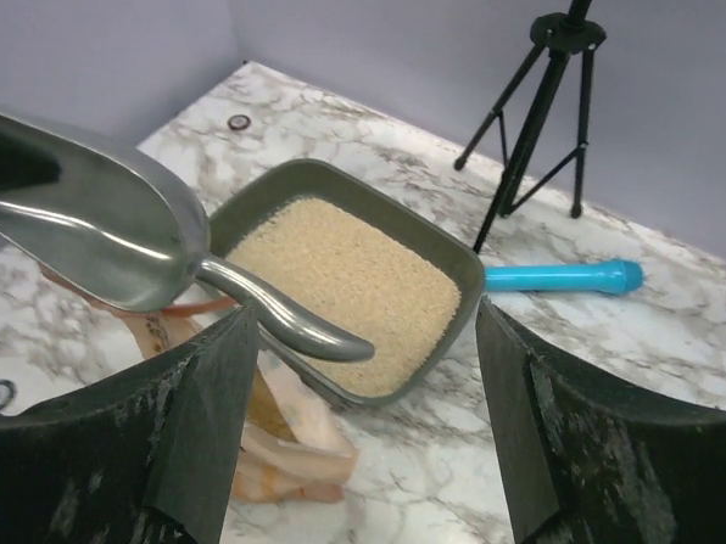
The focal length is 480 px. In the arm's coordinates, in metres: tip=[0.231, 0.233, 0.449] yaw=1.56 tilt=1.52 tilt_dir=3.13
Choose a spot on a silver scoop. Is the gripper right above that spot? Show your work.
Silver scoop: at (119, 226)
Spot straight below the gripper: (372, 524)
Offset right in the picture: about -0.130 m
Offset up in the picture: about 0.086 m
Picture right, in the arm's axes = (cos(yaw), sin(yaw)) = (cos(1.56), sin(1.56)) = (0.011, 1.000)
Picture up, in the arm's axes = (-sin(yaw), cos(yaw)) = (-1.000, 0.011)
Move = offset right * picture right + offset up * picture up = -0.130 * (0.011, 1.000) + 0.086 * (-1.000, 0.011) = (-0.087, -0.129) m
New position = tip + move = (0.231, 0.233) + (-0.087, -0.129) = (0.144, 0.104) m
Length of the move = sqrt((-0.087)^2 + (-0.129)^2) = 0.156 m
Lined up (within 0.02 m)? 0.156 >= 0.02, so no
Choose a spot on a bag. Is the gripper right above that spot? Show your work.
Bag: at (295, 455)
Spot straight below the gripper: (372, 524)
Offset right in the picture: about -0.058 m
Offset up in the picture: about 0.023 m
Picture right, in the arm's axes = (cos(yaw), sin(yaw)) = (cos(1.56), sin(1.56)) = (0.011, 1.000)
Picture up, in the arm's axes = (-sin(yaw), cos(yaw)) = (-1.000, 0.011)
Move = offset right * picture right + offset up * picture up = -0.058 * (0.011, 1.000) + 0.023 * (-1.000, 0.011) = (-0.024, -0.058) m
New position = tip + move = (0.231, 0.233) + (-0.024, -0.058) = (0.207, 0.175) m
Length of the move = sqrt((-0.024)^2 + (-0.058)^2) = 0.063 m
Lined up (within 0.02 m)? 0.063 >= 0.02, so no
